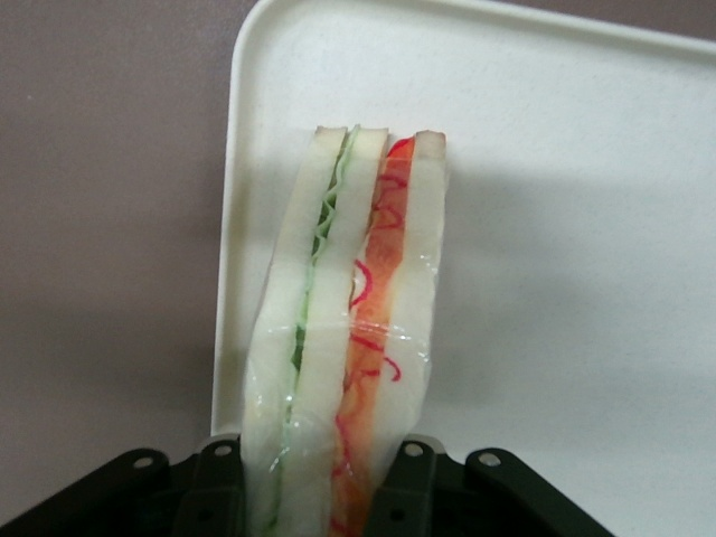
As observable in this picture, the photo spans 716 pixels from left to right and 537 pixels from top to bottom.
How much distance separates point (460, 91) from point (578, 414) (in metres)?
0.161

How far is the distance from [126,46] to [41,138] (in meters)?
0.054

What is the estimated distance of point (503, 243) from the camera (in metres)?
0.184

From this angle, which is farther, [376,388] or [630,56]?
[630,56]

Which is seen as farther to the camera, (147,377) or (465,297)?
(147,377)

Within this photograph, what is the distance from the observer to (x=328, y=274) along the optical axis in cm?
12.5

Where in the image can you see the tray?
(559, 224)

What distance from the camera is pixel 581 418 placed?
0.212 metres

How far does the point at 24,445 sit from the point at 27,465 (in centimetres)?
1.4

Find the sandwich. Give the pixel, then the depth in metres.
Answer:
[348, 324], 0.117 metres

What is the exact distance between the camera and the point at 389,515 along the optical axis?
0.085m

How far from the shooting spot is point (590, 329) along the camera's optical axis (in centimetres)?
19.5

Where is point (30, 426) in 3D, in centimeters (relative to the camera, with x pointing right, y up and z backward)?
(-17.4, -8.0, -22.7)

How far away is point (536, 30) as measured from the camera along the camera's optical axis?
15.7cm

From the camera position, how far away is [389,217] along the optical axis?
0.137 m

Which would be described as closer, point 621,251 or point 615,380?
point 621,251

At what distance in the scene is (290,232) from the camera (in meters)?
0.135

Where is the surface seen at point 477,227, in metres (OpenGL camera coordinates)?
(0.049, 0.020, -0.182)

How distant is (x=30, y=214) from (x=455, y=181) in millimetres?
183
